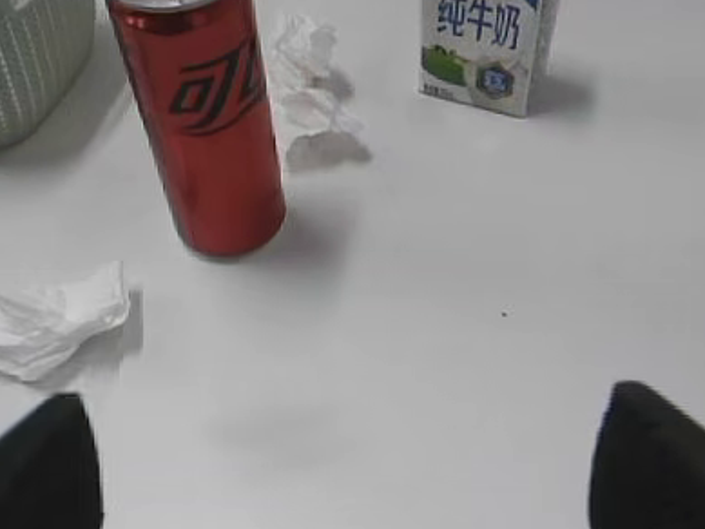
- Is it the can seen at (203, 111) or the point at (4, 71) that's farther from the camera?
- The point at (4, 71).
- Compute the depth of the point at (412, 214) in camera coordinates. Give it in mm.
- ~451 mm.
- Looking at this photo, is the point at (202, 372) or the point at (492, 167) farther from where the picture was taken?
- The point at (492, 167).
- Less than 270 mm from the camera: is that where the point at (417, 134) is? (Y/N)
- N.
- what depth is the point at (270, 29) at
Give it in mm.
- ~556 mm.
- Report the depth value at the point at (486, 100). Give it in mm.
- ~494 mm.
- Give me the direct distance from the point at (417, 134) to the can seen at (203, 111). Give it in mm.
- ~158 mm.
